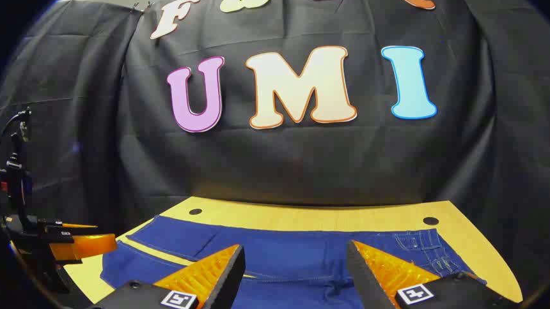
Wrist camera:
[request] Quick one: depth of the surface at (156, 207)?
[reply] I'd say 35.4 inches.
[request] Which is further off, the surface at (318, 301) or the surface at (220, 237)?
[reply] The surface at (220, 237) is further away.
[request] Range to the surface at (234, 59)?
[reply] Around 26.3 inches.
